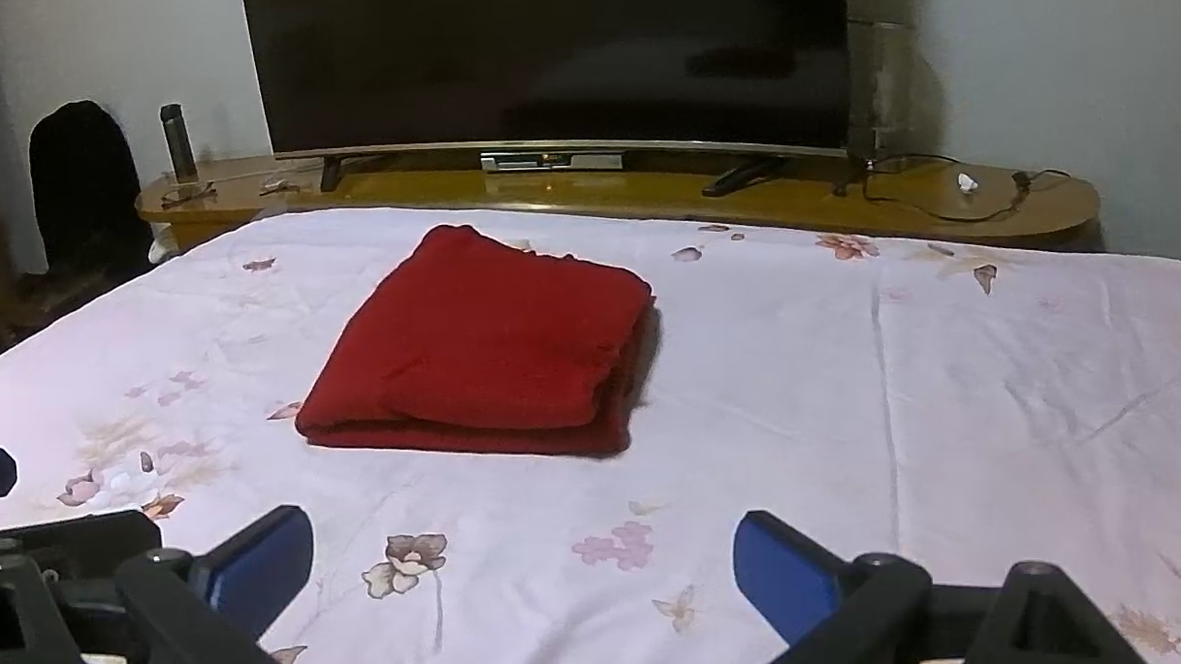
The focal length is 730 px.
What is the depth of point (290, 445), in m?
0.483
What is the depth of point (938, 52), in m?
1.112
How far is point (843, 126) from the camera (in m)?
1.038
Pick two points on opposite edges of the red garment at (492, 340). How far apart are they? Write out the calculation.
True size: about 22.9 cm
Endpoints: (340, 334), (644, 347)
Apparent size = sqrt((644 - 340)^2 + (347 - 334)^2) = 304 px
